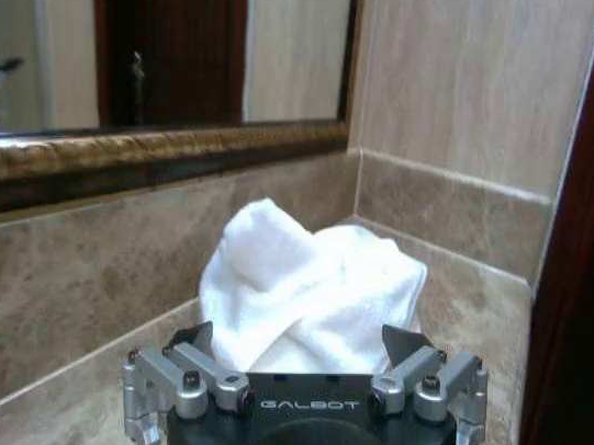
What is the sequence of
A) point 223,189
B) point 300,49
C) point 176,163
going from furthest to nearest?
point 300,49 → point 223,189 → point 176,163

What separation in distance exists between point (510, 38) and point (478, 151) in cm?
15.7

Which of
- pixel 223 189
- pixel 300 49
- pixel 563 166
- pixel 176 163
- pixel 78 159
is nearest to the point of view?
pixel 78 159

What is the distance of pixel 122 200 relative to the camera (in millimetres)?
327

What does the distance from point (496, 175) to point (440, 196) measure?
4.00 inches

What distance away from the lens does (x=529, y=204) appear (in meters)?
0.655

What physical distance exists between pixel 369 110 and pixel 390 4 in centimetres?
16.8

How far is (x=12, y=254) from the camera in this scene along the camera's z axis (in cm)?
26.2

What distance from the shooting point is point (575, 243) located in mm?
612

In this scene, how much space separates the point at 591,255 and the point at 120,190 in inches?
27.17

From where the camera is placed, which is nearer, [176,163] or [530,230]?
[176,163]

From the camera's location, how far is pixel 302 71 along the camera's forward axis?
81.6 centimetres

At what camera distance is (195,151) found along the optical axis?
1.268ft

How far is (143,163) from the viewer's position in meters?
0.335

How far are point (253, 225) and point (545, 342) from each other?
1.811 ft

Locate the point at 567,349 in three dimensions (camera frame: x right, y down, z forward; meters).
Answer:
(0.442, 0.156, 0.607)

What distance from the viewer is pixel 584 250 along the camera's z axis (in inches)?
23.56

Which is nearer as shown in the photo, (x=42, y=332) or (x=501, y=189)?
(x=42, y=332)

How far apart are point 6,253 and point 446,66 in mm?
732

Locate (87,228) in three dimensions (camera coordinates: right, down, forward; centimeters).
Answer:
(-18.6, 0.4, 30.6)

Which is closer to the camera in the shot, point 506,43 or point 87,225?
point 87,225

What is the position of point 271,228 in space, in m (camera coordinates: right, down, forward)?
(-0.025, 0.004, 0.347)

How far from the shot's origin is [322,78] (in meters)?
0.760
